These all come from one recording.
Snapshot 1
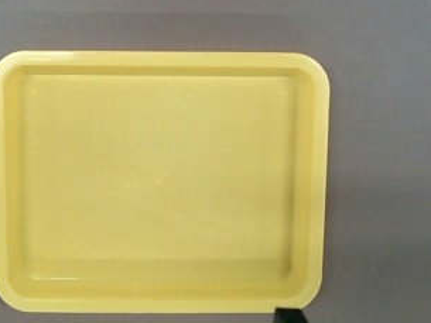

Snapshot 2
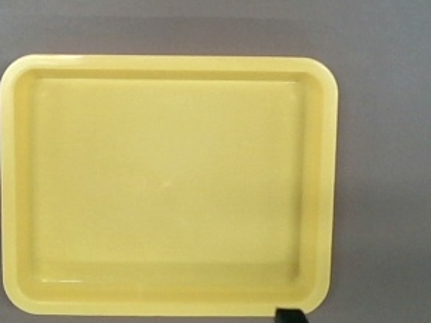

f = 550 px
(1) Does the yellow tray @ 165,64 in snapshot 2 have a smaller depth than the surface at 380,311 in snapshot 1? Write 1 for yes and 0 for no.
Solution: 1
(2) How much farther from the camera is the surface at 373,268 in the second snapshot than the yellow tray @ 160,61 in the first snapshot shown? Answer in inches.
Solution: 3.3
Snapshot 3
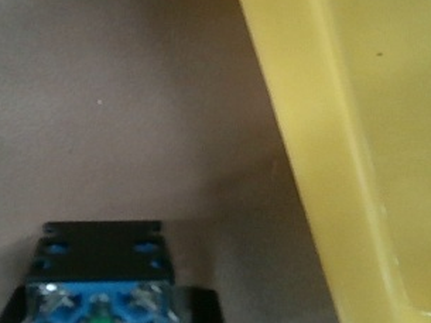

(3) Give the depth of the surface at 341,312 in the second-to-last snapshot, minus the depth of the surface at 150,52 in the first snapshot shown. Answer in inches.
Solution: 3.6
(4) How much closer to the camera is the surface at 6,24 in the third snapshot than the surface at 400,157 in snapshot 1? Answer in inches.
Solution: 18.6
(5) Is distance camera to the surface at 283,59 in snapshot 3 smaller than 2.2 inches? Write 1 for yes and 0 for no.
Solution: 0
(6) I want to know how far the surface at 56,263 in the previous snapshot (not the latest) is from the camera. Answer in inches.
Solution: 22.7
